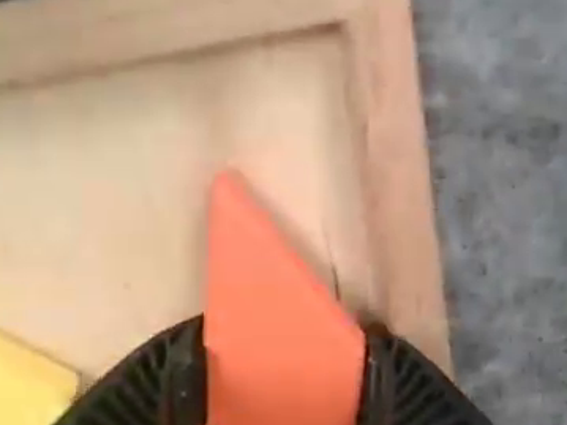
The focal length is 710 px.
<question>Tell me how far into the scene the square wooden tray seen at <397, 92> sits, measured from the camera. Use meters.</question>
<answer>0.103 m</answer>
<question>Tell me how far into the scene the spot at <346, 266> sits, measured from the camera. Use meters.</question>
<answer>0.116 m</answer>
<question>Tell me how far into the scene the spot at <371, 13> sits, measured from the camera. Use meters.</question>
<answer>0.098 m</answer>
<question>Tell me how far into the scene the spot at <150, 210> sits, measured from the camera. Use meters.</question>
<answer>0.111 m</answer>
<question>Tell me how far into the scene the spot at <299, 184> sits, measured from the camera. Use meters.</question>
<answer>0.111 m</answer>
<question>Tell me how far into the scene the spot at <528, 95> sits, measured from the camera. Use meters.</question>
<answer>0.113 m</answer>
